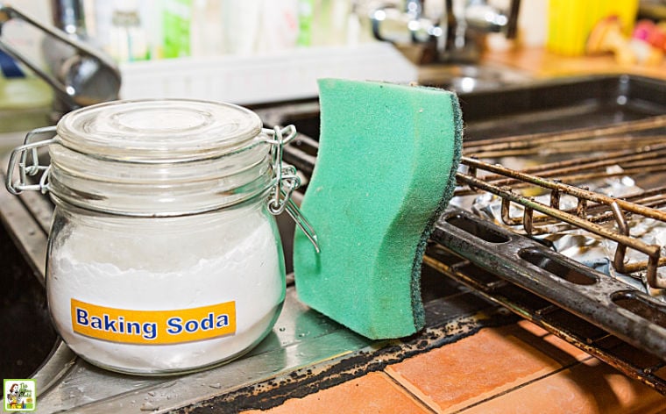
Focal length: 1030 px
What depth would a depth sensor at the camera report for the baking soda label near column 153, row 323? Use centimetres. Round it. Return JSON.
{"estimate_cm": 46}
Whats the length of the white powder in jar near column 168, row 281
Use centimetres. Round it. Return JSON.
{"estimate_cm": 11}
Whats the length of the glass jar lid near column 159, row 131
Use centimetres. Round it. Return JSON.
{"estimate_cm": 9}
How much does the baking soda label near column 153, row 323 measure along its longest side? Use centimetres. Round it. Return JSON.
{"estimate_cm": 7}
How wide do my fingers need to spread to hold the green sponge near column 376, row 202? Use centimetres. Round it. Return JSON.
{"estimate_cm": 6}
